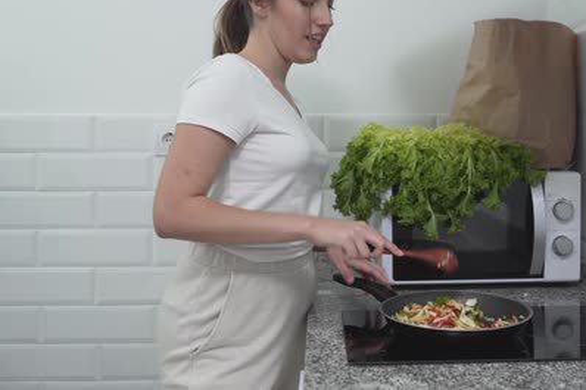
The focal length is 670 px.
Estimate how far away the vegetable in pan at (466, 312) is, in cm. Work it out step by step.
Edges: (396, 312), (524, 318)
Real size ~ 22.5 cm
Size in pixels = sqrt((524 - 396)**2 + (318 - 312)**2) = 128 px
Depth = focal length * real size / size in pixels = 670 * 22.5 / 128 = 117.8 cm
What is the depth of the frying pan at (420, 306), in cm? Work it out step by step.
Edges: (336, 281), (531, 308)
Real size ~ 35.9 cm
Size in pixels = sqrt((531 - 336)**2 + (308 - 281)**2) = 197 px
Depth = focal length * real size / size in pixels = 670 * 35.9 / 197 = 122.1 cm
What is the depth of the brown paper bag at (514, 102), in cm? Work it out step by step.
Edges: (543, 20), (543, 169)
Real size ~ 32.7 cm
Size in pixels = 169 - 20 = 149 px
Depth = focal length * real size / size in pixels = 670 * 32.7 / 149 = 147.0 cm
